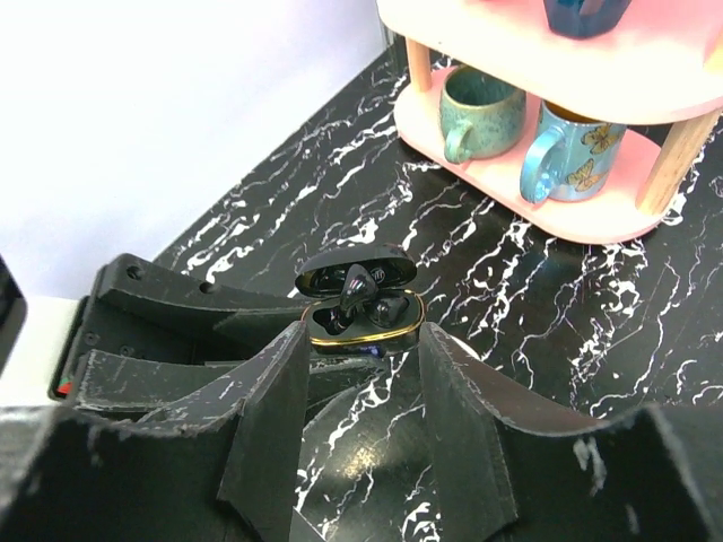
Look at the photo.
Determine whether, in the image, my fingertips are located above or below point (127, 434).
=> above
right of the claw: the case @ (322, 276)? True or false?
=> false
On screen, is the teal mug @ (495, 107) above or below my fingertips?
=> above
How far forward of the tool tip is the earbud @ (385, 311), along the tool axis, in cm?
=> around 2.7 cm
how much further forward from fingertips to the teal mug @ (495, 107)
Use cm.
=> around 37.7 cm
